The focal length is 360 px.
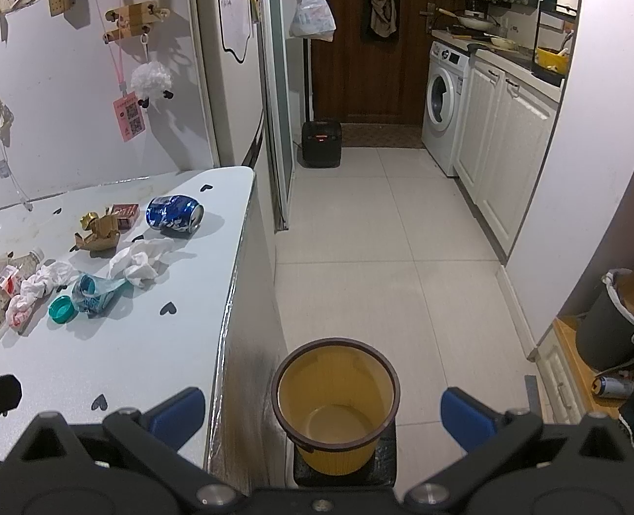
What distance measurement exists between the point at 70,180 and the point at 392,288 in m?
1.28

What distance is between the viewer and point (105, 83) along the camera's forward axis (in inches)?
25.22

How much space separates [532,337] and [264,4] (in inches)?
62.44

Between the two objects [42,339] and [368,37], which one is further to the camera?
[368,37]

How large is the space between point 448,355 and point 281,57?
5.387ft

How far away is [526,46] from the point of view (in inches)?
69.59

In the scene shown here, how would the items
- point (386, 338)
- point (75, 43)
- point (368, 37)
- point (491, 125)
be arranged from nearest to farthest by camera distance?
point (75, 43) → point (386, 338) → point (491, 125) → point (368, 37)

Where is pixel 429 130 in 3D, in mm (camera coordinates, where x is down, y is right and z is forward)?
(-944, 807, 2465)

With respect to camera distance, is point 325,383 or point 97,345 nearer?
point 97,345

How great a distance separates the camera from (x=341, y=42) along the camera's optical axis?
7.893 ft

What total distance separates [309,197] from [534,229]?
1250 mm

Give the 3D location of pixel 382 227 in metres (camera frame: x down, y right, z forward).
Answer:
(-0.160, 0.339, 1.862)

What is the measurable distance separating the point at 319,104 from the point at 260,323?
2.47 meters

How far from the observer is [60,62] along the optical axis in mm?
585

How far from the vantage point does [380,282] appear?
156.6 cm

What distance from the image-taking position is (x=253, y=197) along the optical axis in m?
0.76

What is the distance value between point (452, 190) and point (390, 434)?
66.89 inches

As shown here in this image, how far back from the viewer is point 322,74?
101.72 inches

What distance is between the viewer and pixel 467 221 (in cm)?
190.3

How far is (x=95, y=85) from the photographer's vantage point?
64.0 centimetres

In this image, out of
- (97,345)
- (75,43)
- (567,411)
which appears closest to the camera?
(97,345)

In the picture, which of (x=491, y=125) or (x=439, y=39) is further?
(x=439, y=39)

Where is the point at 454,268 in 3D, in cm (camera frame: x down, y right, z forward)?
(4.3, 64.4, 162.2)
